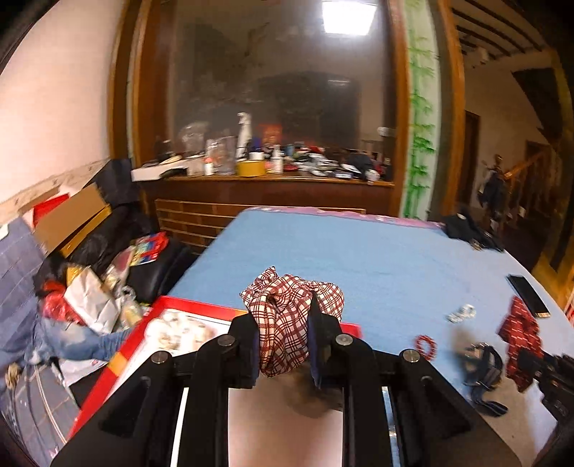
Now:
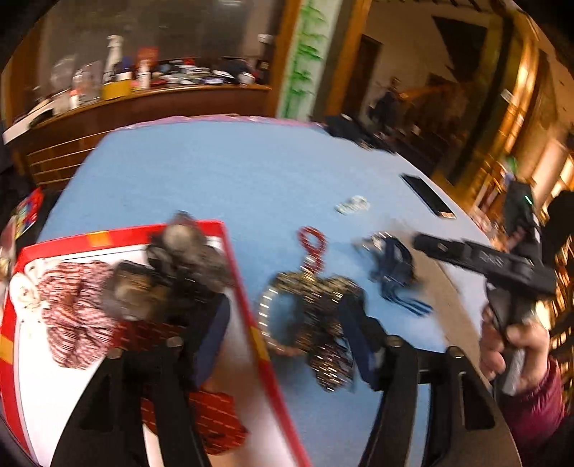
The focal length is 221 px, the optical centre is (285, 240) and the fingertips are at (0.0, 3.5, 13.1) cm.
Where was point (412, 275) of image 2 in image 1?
[499, 380]
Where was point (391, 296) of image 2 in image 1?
[478, 399]
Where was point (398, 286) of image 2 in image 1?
[485, 390]
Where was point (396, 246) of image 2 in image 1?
[491, 354]
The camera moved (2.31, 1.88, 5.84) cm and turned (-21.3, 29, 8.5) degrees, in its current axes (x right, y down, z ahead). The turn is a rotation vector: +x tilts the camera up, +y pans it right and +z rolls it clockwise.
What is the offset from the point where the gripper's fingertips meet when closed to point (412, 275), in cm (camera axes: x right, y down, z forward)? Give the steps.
In image 1: (499, 380)
Lens distortion: too large to triangulate
Estimated depth ≈ 23.3 cm
Right of the camera ≈ 15.3 cm
Down from the camera ≈ 4.2 cm
From the fingertips = (right, down, depth) − fingertips = (15.3, 4.2, 23.3) − (0.0, 3.5, 13.1) = (15.3, 0.7, 10.2) cm
Between the fingers? no
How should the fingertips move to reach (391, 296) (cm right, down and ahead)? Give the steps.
In image 1: (478, 399)
Lens distortion: too large to triangulate
Estimated depth ≈ 21.7 cm
Right of the camera ≈ 11.7 cm
Down from the camera ≈ 6.1 cm
From the fingertips = (right, down, depth) − fingertips = (11.7, 6.1, 21.7) − (0.0, 3.5, 13.1) = (11.7, 2.6, 8.6) cm
Between the fingers? no
